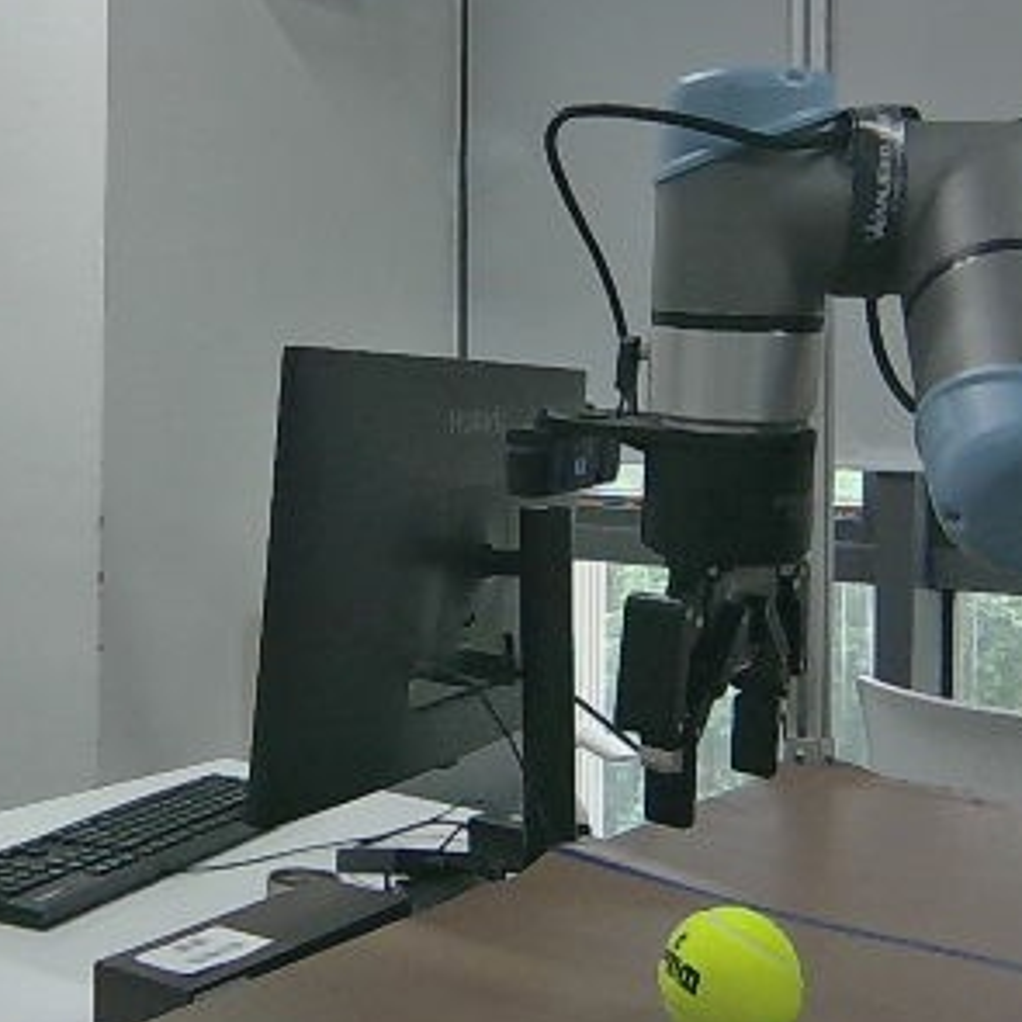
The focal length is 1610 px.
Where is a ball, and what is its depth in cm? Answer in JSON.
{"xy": [736, 992], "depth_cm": 75.9}
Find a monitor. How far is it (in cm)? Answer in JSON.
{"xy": [403, 646], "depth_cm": 118.8}
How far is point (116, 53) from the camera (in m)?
2.48
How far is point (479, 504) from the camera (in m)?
1.28
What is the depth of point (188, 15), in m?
2.61
